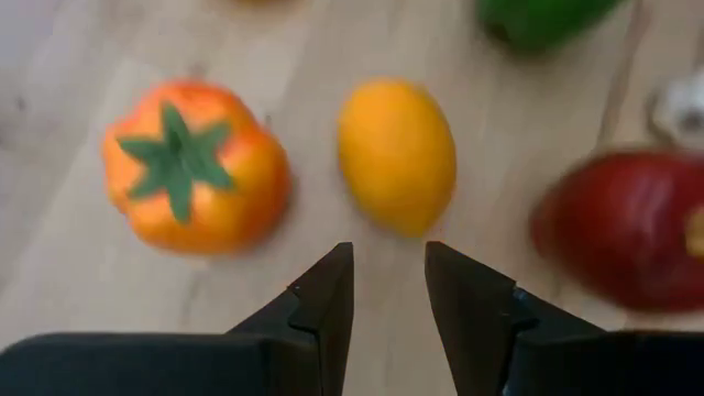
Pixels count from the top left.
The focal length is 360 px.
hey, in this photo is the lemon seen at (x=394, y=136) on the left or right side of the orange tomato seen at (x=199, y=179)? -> right
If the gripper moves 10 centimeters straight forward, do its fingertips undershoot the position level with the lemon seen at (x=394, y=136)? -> nope
